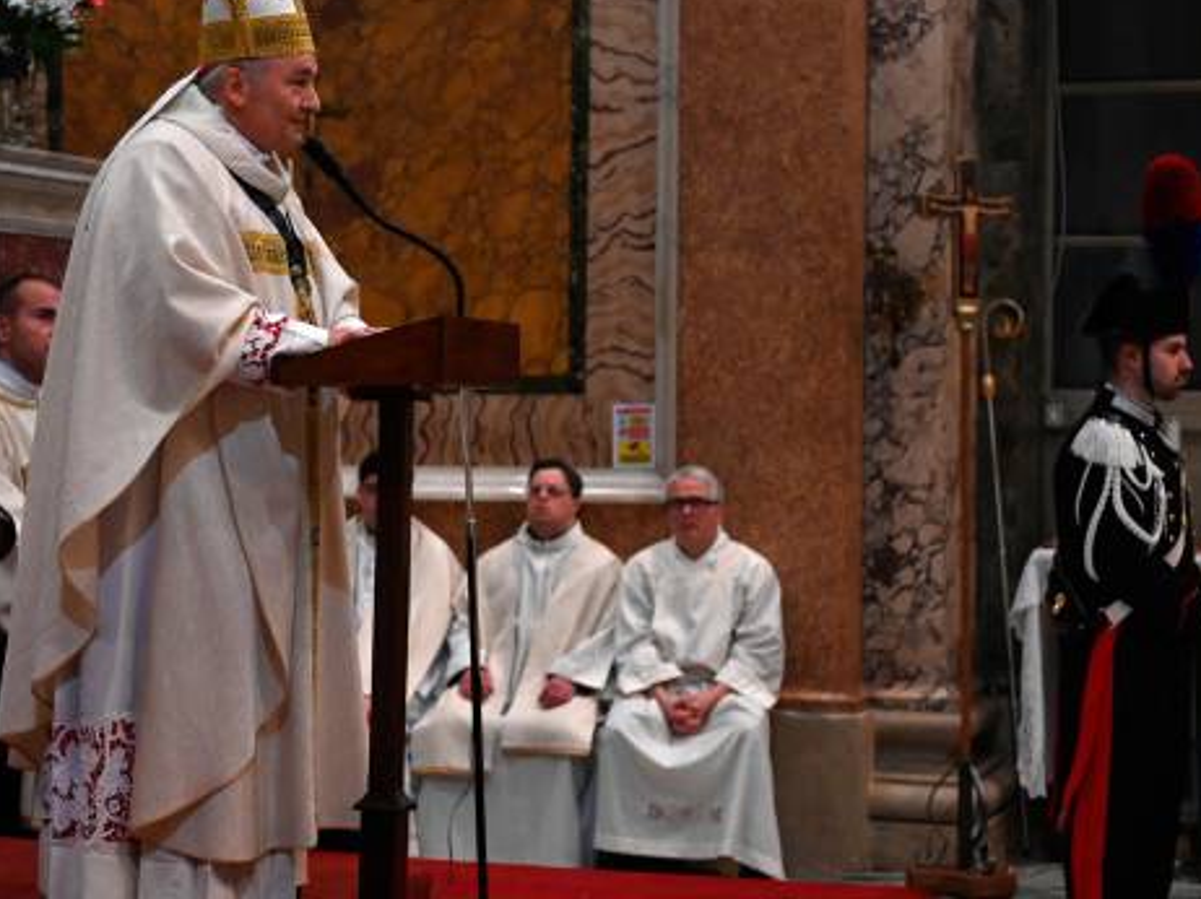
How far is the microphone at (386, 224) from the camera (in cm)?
927.3
